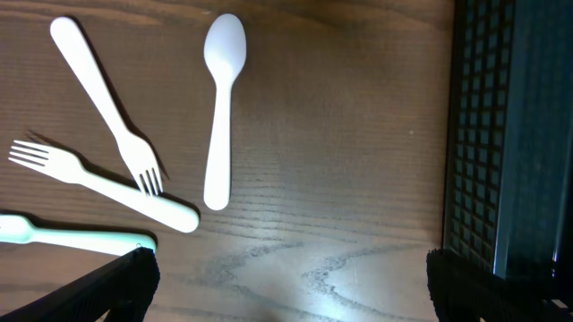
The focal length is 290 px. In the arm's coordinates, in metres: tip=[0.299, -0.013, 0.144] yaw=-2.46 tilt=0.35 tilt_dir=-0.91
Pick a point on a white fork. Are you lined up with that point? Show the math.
White fork: at (52, 161)
Where the gripper would land: (286, 180)
Offset right in the picture ≈ -0.200 m
Offset up in the picture ≈ 0.015 m
Picture right, in the arm's axes = (cos(yaw), sin(yaw)) = (cos(-2.46), sin(-2.46)) = (-0.777, -0.630)
Picture up, in the arm's axes = (-sin(yaw), cos(yaw)) = (0.630, -0.777)
Move = offset right * picture right + offset up * picture up = -0.200 * (-0.777, -0.630) + 0.015 * (0.630, -0.777) = (0.165, 0.114) m
Goal = tip + move = (0.299, -0.013) + (0.165, 0.114) = (0.464, 0.101) m
Length of the move = sqrt(0.165^2 + 0.114^2) = 0.201 m
Lined up (within 0.02 m)? 0.201 >= 0.02, so no
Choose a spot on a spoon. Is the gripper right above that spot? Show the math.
Spoon: at (112, 242)
Where the gripper would land: (286, 180)
Offset right in the picture ≈ -0.153 m
Offset up in the picture ≈ -0.057 m
Picture right, in the arm's axes = (cos(yaw), sin(yaw)) = (cos(-2.46), sin(-2.46)) = (-0.777, -0.630)
Picture up, in the arm's axes = (-sin(yaw), cos(yaw)) = (0.630, -0.777)
Move = offset right * picture right + offset up * picture up = -0.153 * (-0.777, -0.630) + (-0.057) * (0.630, -0.777) = (0.083, 0.141) m
Goal = tip + move = (0.299, -0.013) + (0.083, 0.141) = (0.382, 0.128) m
Length of the move = sqrt(0.083^2 + 0.141^2) = 0.164 m
Lined up (within 0.02 m)? 0.164 >= 0.02, so no
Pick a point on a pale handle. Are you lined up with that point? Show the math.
Pale handle: at (70, 41)
Where the gripper would land: (286, 180)
Offset right in the picture ≈ -0.173 m
Offset up in the picture ≈ 0.112 m
Picture right, in the arm's axes = (cos(yaw), sin(yaw)) = (cos(-2.46), sin(-2.46)) = (-0.777, -0.630)
Picture up, in the arm's axes = (-sin(yaw), cos(yaw)) = (0.630, -0.777)
Move = offset right * picture right + offset up * picture up = -0.173 * (-0.777, -0.630) + 0.112 * (0.630, -0.777) = (0.205, 0.022) m
Goal = tip + move = (0.299, -0.013) + (0.205, 0.022) = (0.504, 0.009) m
Length of the move = sqrt(0.205^2 + 0.022^2) = 0.206 m
Lined up (within 0.02 m)? 0.206 >= 0.02, so no
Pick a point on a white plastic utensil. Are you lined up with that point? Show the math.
White plastic utensil: at (136, 151)
Where the gripper would land: (286, 180)
Offset right in the picture ≈ -0.126 m
Offset up in the picture ≈ 0.025 m
Picture right, in the arm's axes = (cos(yaw), sin(yaw)) = (cos(-2.46), sin(-2.46)) = (-0.777, -0.630)
Picture up, in the arm's axes = (-sin(yaw), cos(yaw)) = (0.630, -0.777)
Move = offset right * picture right + offset up * picture up = -0.126 * (-0.777, -0.630) + 0.025 * (0.630, -0.777) = (0.114, 0.060) m
Goal = tip + move = (0.299, -0.013) + (0.114, 0.060) = (0.413, 0.047) m
Length of the move = sqrt(0.114^2 + 0.060^2) = 0.129 m
Lined up (within 0.02 m)? 0.129 >= 0.02, so no
